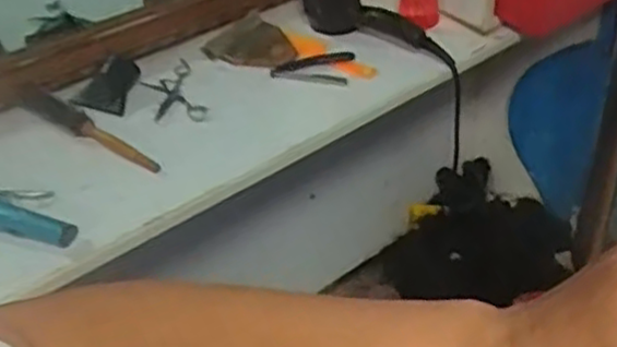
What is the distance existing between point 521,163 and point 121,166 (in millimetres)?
1158

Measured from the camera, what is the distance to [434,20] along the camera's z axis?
1288 millimetres

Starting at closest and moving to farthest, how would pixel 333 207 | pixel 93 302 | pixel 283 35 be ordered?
1. pixel 93 302
2. pixel 283 35
3. pixel 333 207

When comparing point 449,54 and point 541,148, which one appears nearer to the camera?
point 449,54

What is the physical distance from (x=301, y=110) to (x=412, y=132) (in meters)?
0.62

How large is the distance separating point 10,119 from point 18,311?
0.79m

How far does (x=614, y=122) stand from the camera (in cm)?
157.2

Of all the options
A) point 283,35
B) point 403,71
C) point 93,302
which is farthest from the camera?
point 283,35

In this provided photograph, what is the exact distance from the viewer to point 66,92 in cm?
112.3

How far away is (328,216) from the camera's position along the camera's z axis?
1740 mm

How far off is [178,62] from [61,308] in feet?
2.91

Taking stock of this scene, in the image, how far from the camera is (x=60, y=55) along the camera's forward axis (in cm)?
112.1

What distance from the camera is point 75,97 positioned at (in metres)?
1.13

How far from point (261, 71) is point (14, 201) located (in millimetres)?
397

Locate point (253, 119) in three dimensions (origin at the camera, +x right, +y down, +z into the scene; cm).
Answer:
(-7.4, -7.6, 112.0)

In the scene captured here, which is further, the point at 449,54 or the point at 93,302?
the point at 449,54

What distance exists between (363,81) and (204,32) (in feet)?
0.88

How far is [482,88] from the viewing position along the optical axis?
176.9 centimetres

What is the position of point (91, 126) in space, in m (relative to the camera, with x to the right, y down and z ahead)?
(-0.274, -0.058, 1.048)

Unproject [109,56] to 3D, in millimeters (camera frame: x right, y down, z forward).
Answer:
(-274, -163, 1152)

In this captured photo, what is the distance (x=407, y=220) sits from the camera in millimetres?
1990

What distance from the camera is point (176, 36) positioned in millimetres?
1208

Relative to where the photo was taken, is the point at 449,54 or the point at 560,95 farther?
the point at 560,95
